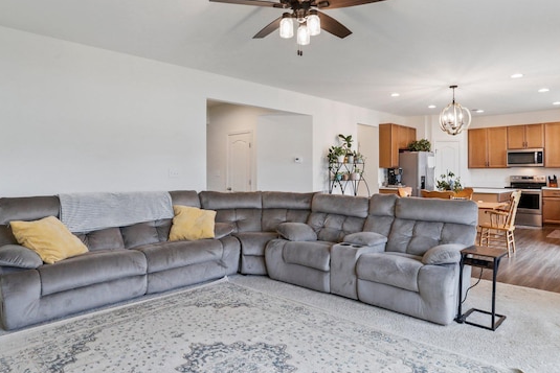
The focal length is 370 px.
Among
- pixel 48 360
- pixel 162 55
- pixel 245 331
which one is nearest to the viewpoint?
pixel 48 360

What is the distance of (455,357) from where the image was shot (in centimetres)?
248

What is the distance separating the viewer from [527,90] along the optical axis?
6.34m

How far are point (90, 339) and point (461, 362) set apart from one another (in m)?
2.56

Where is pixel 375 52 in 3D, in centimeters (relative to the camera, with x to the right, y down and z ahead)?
(112, -158, 440)

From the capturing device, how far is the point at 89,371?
2302mm

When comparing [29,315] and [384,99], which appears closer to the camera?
[29,315]

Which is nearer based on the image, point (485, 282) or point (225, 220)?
point (485, 282)

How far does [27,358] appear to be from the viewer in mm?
2456

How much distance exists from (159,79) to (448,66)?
3.83 meters

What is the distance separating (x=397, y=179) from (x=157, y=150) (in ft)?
20.5

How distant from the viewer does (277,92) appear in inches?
252

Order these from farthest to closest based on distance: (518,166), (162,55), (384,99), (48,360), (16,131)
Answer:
(518,166)
(384,99)
(162,55)
(16,131)
(48,360)

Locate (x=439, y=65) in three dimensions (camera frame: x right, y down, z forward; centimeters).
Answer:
(209, -160, 491)

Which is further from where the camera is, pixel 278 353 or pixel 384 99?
pixel 384 99

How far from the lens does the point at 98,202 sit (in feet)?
13.1

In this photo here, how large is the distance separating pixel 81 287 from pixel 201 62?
3.07 metres

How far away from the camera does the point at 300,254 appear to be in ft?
13.2

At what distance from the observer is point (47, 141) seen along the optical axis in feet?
13.1

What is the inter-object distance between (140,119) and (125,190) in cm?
92

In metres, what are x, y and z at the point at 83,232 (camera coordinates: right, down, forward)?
(-2.01, 0.47, 3.81)

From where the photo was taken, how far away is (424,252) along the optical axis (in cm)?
365

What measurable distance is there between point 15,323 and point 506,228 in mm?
5822
